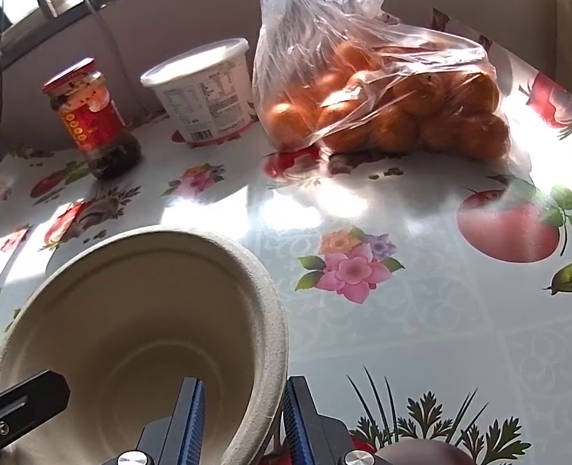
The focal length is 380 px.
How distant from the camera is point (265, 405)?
0.10 meters

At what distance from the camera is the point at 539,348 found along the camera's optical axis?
0.14 metres

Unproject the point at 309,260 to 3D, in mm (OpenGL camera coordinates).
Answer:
(14, -16, -220)

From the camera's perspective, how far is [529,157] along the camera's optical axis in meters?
0.25

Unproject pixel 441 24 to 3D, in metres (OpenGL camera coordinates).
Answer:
(0.212, 0.282, -0.420)

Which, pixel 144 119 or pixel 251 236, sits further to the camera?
pixel 144 119

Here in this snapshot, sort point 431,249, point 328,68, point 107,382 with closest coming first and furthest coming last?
point 107,382 → point 431,249 → point 328,68

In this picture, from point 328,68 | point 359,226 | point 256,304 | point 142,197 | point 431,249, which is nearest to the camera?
point 256,304

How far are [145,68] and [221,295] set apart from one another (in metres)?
0.50

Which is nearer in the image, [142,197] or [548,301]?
[548,301]

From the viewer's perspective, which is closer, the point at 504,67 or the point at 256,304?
the point at 256,304

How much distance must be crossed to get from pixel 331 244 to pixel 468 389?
4.60 inches

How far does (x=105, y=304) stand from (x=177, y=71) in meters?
0.26

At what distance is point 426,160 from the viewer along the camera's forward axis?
27.1cm

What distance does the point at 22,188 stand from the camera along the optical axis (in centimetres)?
48.5

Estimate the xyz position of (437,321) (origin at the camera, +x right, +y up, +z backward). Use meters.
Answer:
(0.074, -0.040, -0.168)

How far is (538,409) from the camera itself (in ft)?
0.40

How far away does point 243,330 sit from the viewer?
0.452ft

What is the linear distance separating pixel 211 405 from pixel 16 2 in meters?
0.73

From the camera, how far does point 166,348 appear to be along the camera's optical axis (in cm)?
16.6

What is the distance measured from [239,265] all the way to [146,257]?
0.06 meters

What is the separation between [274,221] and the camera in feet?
0.84

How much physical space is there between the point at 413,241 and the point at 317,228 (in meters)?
0.06
